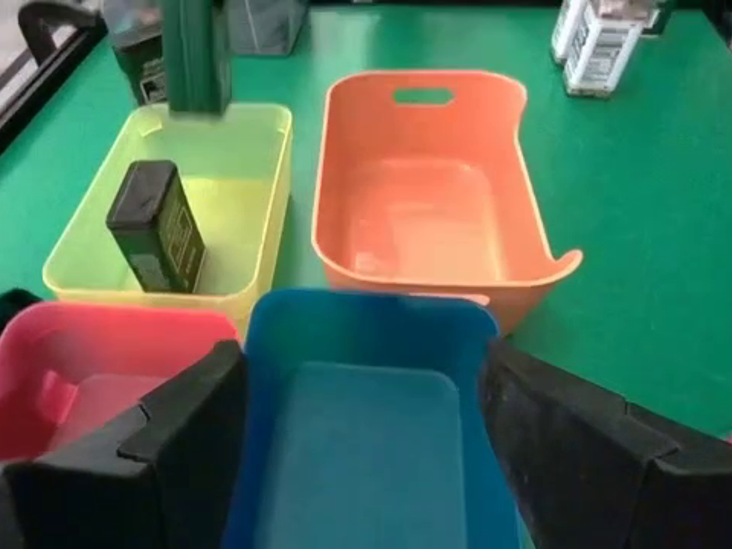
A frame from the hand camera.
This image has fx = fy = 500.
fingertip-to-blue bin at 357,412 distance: 8 inches
